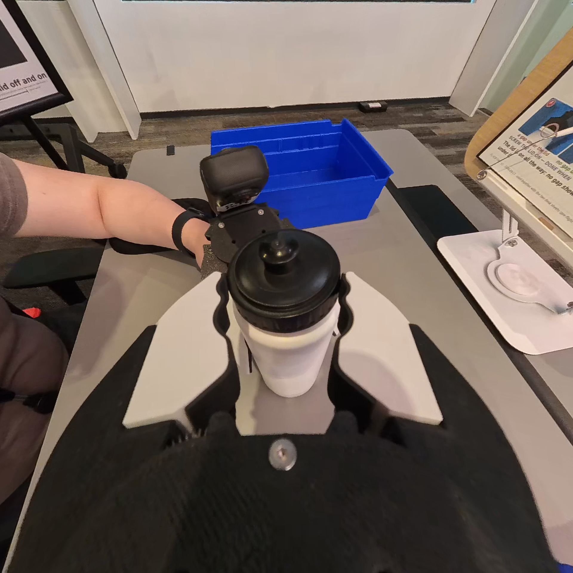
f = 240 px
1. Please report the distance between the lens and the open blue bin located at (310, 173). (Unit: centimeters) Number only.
56.1
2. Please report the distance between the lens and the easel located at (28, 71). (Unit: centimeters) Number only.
59.0
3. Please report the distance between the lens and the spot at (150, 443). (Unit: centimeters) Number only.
5.6
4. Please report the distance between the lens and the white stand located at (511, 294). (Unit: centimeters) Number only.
37.3
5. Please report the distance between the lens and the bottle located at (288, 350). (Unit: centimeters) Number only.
14.4
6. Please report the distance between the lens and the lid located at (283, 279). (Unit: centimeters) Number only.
12.4
